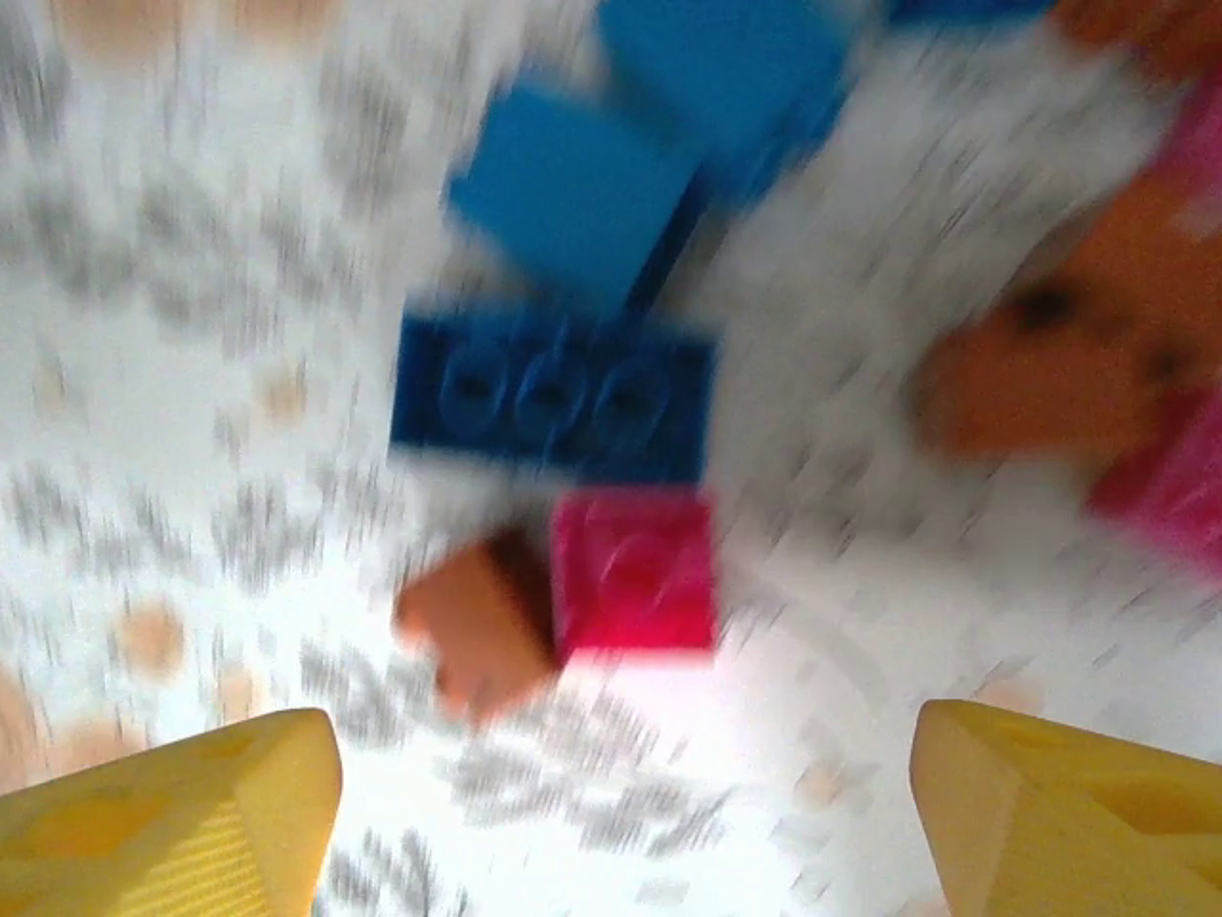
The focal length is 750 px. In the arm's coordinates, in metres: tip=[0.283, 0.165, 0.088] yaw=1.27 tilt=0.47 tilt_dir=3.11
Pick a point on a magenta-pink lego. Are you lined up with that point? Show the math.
Magenta-pink lego: at (634, 591)
Where the gripper would land: (659, 645)
Error right in the picture ≈ -0.005 m
Error up in the picture ≈ 0.011 m
Picture right, in the arm's axes = (cos(yaw), sin(yaw)) = (cos(1.27), sin(1.27)) = (0.296, 0.955)
Picture up, in the arm's axes = (-sin(yaw), cos(yaw)) = (-0.955, 0.296)
Move = error right × picture right + error up × picture up = -0.005 × (0.296, 0.955) + 0.011 × (-0.955, 0.296) = (-0.012, -0.002) m
Goal = tip + move = (0.283, 0.165) + (-0.012, -0.002) = (0.271, 0.163) m
Distance to move = √((-0.012)² + (-0.002)²) = 0.012 m
Lined up (within 0.02 m)? 0.012 < 0.02, so yes
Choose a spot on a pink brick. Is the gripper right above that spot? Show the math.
Pink brick: at (1159, 495)
Where the gripper would land: (659, 645)
Error right in the picture ≈ 0.092 m
Error up in the picture ≈ 0.027 m
Picture right, in the arm's axes = (cos(yaw), sin(yaw)) = (cos(1.27), sin(1.27)) = (0.296, 0.955)
Picture up, in the arm's axes = (-sin(yaw), cos(yaw)) = (-0.955, 0.296)
Move = error right × picture right + error up × picture up = 0.092 × (0.296, 0.955) + 0.027 × (-0.955, 0.296) = (0.001, 0.096) m
Goal = tip + move = (0.283, 0.165) + (0.001, 0.096) = (0.284, 0.261) m
Distance to move = √(0.001² + 0.096²) = 0.096 m
Lined up (within 0.02 m)? 0.096 ≥ 0.02, so no
